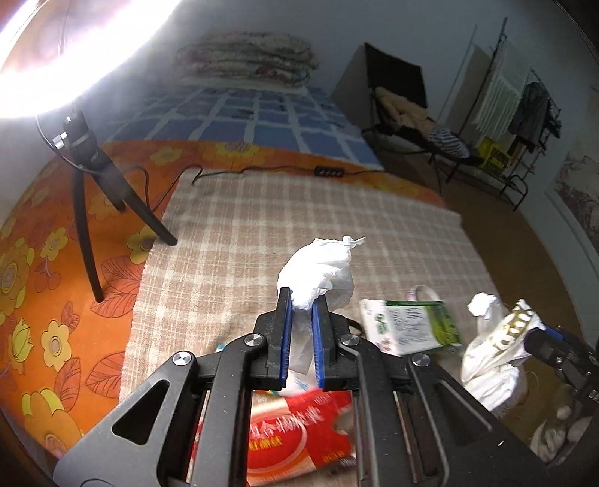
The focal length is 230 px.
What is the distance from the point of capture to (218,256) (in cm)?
27.6

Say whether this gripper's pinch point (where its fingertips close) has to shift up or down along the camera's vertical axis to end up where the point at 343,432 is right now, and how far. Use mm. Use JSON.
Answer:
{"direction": "down", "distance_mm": 124}

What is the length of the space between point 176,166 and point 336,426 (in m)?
0.47

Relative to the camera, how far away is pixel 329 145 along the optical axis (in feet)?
2.16

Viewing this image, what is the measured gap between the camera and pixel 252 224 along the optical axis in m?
0.33

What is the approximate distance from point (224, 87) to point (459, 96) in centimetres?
198.2

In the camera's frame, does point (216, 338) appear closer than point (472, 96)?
Yes

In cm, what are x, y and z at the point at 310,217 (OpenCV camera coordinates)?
(1.7, -3.1, 36.7)

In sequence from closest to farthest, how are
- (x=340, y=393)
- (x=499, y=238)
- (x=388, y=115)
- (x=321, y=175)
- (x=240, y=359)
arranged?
(x=240, y=359)
(x=340, y=393)
(x=321, y=175)
(x=388, y=115)
(x=499, y=238)

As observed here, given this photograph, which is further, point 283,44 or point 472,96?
point 472,96

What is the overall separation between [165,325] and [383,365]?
0.733 feet

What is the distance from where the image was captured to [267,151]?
1.622ft

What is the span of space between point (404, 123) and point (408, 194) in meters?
0.67

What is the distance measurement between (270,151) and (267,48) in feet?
2.53

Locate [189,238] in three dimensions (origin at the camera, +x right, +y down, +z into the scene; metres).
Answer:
(-0.147, 0.002, 0.281)

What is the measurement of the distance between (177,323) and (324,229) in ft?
0.81

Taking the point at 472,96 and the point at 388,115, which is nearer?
the point at 388,115

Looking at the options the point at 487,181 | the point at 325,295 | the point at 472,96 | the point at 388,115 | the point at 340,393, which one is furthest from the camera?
the point at 487,181

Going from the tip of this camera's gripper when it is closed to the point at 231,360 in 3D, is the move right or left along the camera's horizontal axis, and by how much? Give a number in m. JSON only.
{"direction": "left", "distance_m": 0.022}

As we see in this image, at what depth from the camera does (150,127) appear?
53.4 cm

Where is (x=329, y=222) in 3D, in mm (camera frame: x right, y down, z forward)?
(46, -23, 369)

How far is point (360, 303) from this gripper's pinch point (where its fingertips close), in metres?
0.16

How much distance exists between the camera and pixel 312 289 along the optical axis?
110 millimetres

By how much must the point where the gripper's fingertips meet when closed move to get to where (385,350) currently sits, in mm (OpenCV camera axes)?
(89, 83, 79)

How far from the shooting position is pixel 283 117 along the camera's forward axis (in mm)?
753

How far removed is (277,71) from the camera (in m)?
0.94

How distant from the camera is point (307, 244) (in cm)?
32.7
